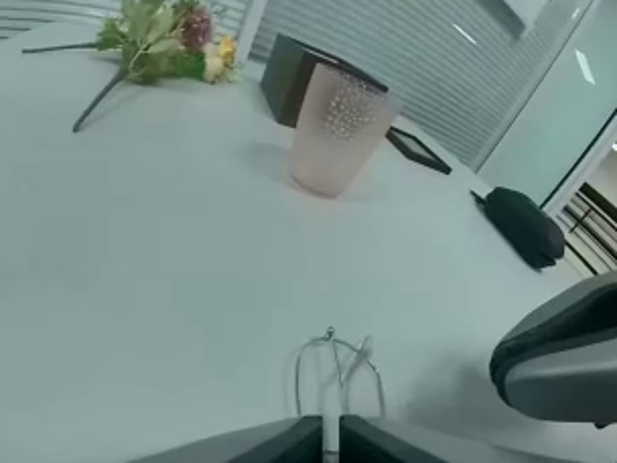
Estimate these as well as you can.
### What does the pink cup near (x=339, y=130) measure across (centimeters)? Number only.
6.5

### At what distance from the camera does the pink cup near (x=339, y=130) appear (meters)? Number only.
0.220

